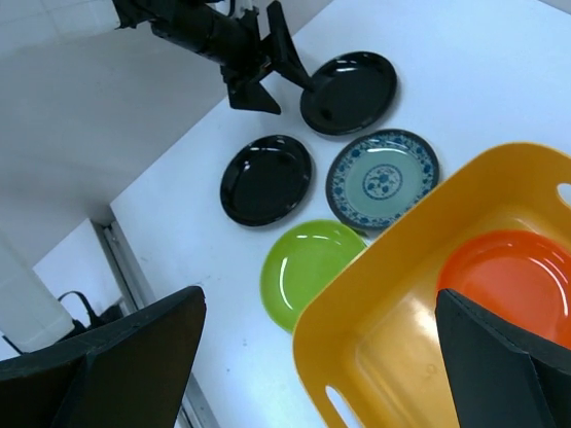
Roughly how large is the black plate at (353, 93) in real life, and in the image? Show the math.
Physical span ≈ 14.9 cm
Edge pixels: (302, 116), (395, 70)
Span in the image = √((395 - 302)² + (116 - 70)²) = 104 px
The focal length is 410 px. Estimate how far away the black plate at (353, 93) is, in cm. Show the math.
Depth = focal length × physical span / span in the image = 410 × 14.9 / 104 = 58.7 cm
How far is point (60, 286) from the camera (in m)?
0.67
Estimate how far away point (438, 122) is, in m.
0.54
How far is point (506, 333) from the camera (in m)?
0.10
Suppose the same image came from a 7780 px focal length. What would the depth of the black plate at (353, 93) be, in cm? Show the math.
Depth = focal length × physical span / span in the image = 7780 × 14.9 / 104 = 1114.6 cm
